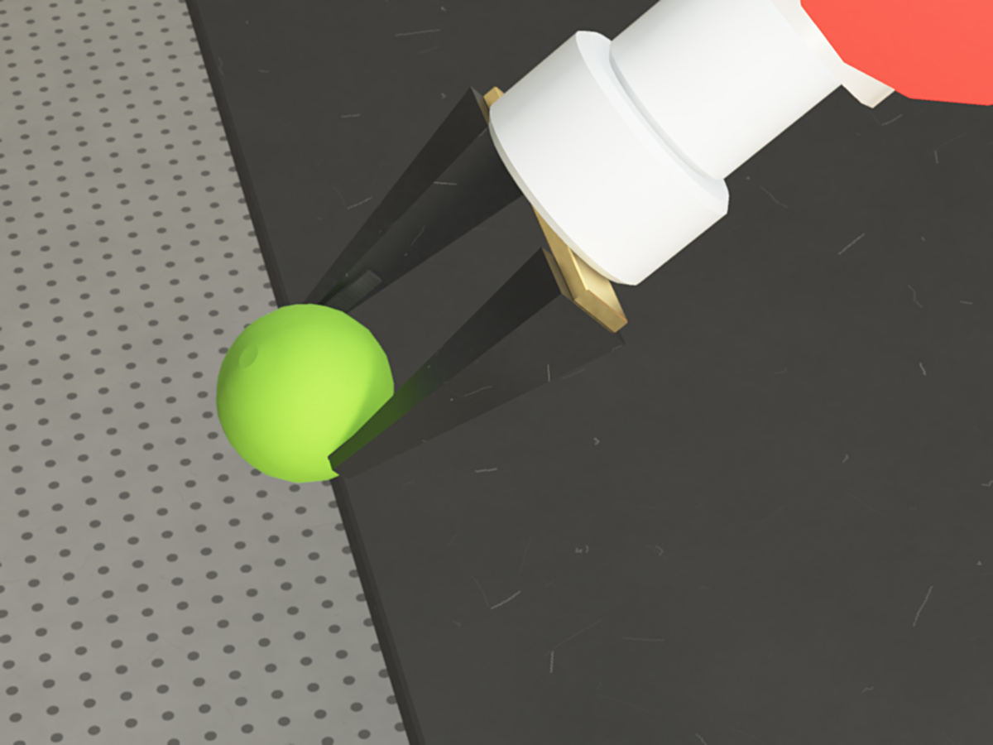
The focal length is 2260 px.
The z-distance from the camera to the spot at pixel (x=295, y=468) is 75 cm.
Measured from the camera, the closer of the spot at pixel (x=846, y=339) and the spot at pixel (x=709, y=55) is the spot at pixel (x=709, y=55).
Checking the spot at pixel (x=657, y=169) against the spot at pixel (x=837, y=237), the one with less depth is the spot at pixel (x=657, y=169).
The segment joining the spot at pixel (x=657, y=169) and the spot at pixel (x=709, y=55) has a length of 4 cm.
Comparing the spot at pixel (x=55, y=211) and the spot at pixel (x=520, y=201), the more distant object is the spot at pixel (x=55, y=211).
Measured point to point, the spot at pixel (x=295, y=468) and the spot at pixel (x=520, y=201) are 45 cm apart.
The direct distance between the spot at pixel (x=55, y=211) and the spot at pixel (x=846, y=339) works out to 126 cm.
